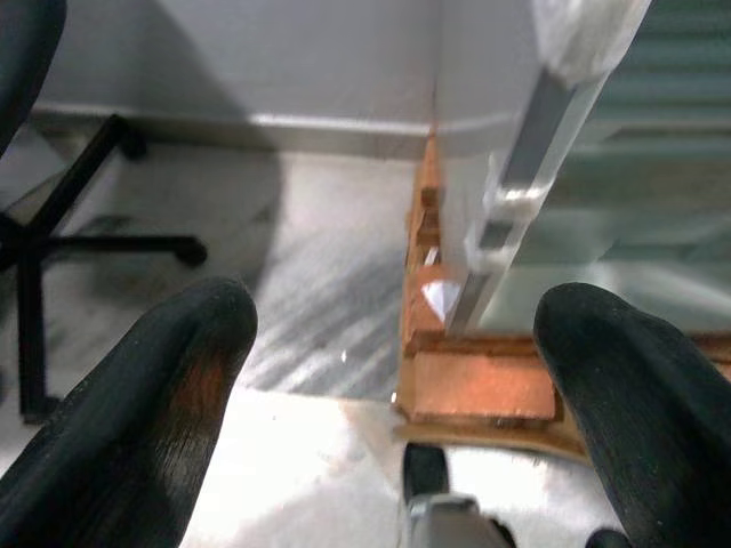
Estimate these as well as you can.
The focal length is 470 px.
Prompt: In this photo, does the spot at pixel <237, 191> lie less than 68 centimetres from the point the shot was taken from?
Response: no

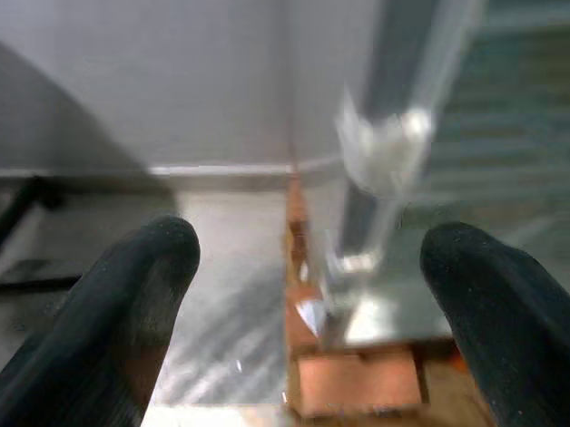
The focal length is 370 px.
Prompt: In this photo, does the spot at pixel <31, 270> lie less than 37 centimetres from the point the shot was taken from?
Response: no

